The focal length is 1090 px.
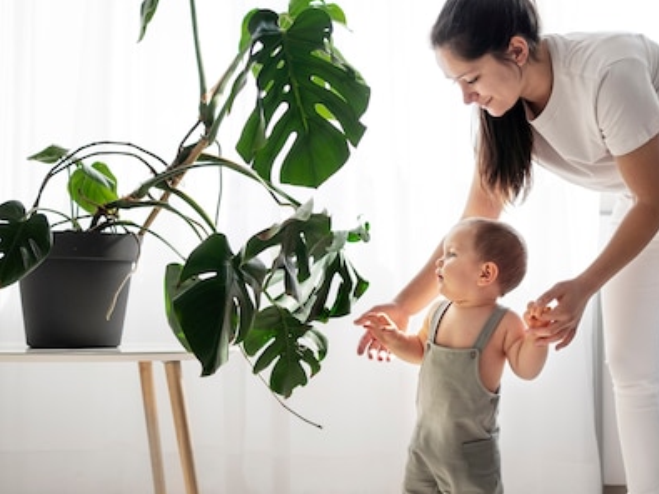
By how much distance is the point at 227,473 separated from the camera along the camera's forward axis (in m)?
2.44

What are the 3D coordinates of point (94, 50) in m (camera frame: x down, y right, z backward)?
(-0.44, -0.52, -2.46)

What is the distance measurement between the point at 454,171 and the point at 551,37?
2.45 feet

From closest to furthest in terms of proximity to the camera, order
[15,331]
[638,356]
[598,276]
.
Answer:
1. [598,276]
2. [638,356]
3. [15,331]

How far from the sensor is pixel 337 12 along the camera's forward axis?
194 centimetres

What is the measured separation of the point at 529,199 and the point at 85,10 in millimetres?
1095

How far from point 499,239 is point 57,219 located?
1048 mm

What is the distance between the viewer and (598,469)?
2486mm

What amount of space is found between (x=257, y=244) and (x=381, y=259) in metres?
0.96

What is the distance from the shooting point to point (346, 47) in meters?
2.55

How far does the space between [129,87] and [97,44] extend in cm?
12

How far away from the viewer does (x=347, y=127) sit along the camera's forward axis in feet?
6.04

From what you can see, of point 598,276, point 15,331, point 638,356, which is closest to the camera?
point 598,276

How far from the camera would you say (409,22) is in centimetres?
256

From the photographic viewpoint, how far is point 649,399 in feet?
6.63

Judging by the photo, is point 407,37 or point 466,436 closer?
point 466,436

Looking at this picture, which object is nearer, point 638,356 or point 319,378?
point 638,356

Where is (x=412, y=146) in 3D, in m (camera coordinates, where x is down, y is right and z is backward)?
(-0.24, 0.20, -2.55)

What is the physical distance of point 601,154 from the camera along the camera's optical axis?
185 cm

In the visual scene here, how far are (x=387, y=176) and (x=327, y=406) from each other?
0.55 meters

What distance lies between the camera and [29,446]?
2427 mm

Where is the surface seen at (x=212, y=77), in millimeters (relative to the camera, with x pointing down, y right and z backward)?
(-377, -260, -2459)

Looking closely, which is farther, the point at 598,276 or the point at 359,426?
the point at 359,426
